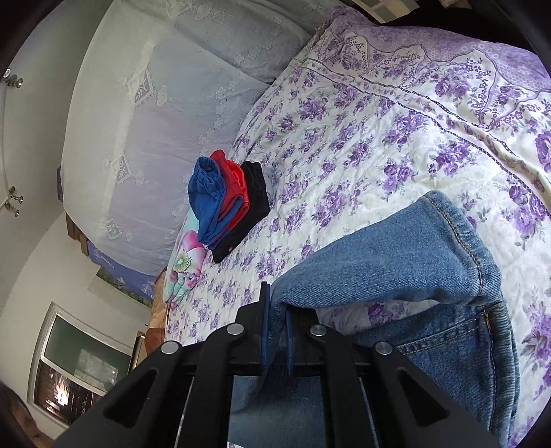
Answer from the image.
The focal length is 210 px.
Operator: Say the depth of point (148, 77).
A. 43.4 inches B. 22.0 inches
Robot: B
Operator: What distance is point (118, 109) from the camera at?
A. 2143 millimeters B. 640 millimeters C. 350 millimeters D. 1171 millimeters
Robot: B
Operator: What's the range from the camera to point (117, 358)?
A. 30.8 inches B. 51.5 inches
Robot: B
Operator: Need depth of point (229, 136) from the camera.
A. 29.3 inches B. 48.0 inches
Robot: A
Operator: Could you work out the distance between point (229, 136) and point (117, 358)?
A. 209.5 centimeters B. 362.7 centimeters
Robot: A
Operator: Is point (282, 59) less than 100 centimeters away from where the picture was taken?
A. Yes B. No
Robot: A
